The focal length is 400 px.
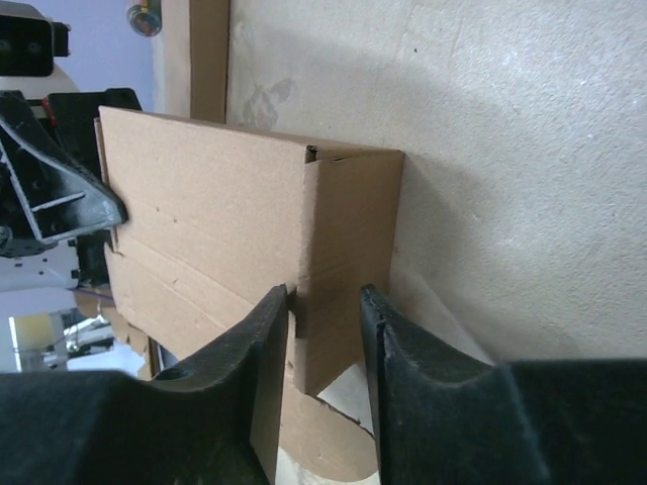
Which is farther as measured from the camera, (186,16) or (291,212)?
(186,16)

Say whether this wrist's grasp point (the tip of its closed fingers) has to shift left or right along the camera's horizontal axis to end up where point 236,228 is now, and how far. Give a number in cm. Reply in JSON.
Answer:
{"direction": "left", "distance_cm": 3.8}

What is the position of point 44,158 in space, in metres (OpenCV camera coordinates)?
(-0.179, -0.056, 0.245)

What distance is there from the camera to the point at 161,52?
619mm

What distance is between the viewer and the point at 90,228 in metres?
0.256

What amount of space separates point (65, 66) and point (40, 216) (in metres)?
0.556

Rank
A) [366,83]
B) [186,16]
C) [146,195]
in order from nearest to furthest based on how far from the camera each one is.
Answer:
[366,83]
[146,195]
[186,16]

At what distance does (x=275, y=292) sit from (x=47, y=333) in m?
1.576

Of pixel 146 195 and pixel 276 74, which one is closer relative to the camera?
pixel 146 195

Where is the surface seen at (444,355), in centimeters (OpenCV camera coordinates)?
(2.3, 2.2, 8.0)

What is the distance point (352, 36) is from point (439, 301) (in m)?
0.124

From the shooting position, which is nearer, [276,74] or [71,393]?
[71,393]

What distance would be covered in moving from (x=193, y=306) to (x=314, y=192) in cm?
11.5

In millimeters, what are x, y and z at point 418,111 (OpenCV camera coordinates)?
(33, -51, 149)

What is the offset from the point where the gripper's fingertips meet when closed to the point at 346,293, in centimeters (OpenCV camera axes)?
(0.7, 0.2, 0.7)

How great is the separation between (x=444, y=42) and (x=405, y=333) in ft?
0.330

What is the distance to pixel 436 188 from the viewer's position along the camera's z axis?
146 mm

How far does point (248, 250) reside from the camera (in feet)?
0.537

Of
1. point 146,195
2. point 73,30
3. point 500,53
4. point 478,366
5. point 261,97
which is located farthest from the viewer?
point 73,30

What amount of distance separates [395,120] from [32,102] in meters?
0.266

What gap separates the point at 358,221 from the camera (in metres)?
0.149

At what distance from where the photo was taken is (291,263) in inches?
5.75

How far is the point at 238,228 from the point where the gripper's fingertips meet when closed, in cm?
4.7

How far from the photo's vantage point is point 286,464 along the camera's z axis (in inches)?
12.86

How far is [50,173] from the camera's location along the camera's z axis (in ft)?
0.849

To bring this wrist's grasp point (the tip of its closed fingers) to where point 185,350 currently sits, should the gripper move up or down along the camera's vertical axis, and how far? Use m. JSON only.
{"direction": "down", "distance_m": 0.043}

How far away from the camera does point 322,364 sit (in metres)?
0.158
